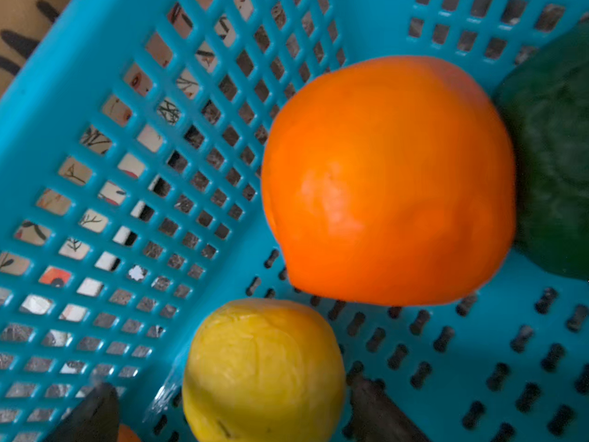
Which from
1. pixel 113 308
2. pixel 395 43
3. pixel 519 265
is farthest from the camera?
pixel 395 43

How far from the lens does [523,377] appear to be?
0.123m

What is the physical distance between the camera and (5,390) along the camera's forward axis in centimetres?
8.9

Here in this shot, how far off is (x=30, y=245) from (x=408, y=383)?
0.454 feet

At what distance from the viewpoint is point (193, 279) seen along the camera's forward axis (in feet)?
0.457

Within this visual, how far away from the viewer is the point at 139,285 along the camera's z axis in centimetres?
11.6

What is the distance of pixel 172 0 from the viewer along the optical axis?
3.39 inches

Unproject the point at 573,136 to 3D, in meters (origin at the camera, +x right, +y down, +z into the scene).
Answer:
(0.064, -0.019, 0.087)

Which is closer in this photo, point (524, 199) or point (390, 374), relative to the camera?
point (524, 199)

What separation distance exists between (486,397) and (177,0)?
15.9cm

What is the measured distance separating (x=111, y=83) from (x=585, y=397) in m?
0.173

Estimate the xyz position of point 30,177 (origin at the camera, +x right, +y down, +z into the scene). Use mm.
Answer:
(-74, -11, 75)

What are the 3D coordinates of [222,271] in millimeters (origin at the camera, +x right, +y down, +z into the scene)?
(-36, 23, 152)

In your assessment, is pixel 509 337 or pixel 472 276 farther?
pixel 509 337

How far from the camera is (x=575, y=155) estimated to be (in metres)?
0.087

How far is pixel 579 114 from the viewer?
8.7 cm

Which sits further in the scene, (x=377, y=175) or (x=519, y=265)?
(x=519, y=265)

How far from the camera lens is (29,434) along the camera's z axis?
4.23 inches

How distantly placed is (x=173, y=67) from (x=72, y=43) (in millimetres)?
29

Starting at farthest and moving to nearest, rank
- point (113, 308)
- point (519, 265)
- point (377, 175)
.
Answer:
point (519, 265), point (113, 308), point (377, 175)

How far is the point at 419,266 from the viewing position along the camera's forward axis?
88 mm
